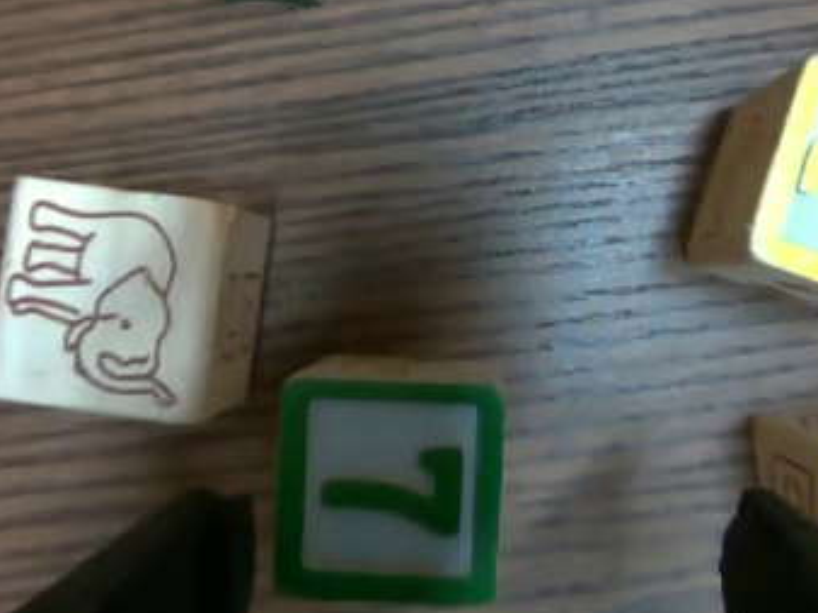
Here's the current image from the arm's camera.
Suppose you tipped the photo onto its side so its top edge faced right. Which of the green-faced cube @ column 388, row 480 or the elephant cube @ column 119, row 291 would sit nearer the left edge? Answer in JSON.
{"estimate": "the green-faced cube"}
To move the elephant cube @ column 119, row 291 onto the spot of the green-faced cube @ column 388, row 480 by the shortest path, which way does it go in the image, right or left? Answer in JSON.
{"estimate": "right"}
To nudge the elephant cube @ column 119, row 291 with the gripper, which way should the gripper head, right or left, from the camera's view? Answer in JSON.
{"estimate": "left"}
